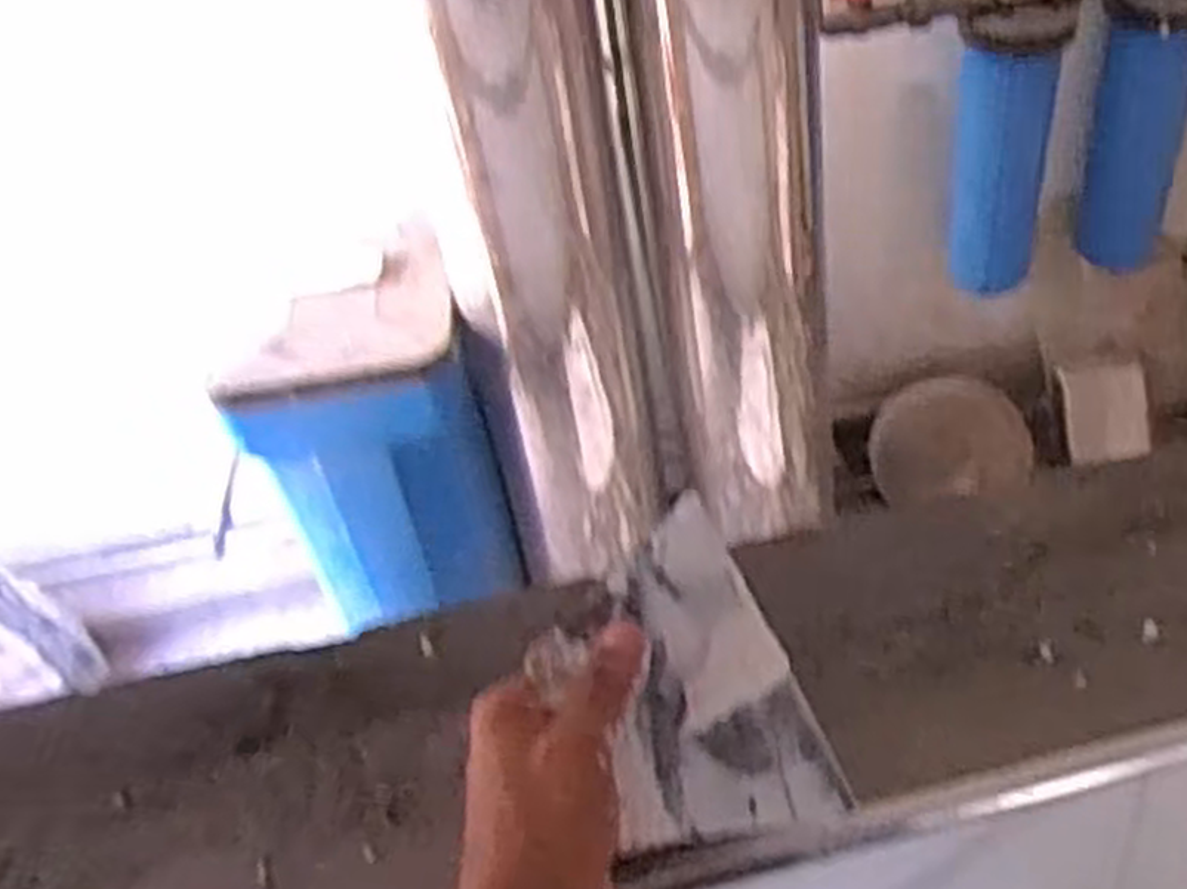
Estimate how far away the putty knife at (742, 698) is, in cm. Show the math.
Edge pixels: (685, 493), (738, 839)
Physical size across the view ≈ 14.9 cm
Size in pixels = √((738 - 685)² + (839 - 493)²) = 350 px
Focal length ≈ 1170 px
Distance from the camera = focal length · physical size / size in pixels = 1170 · 14.9 / 350 = 49.8 cm
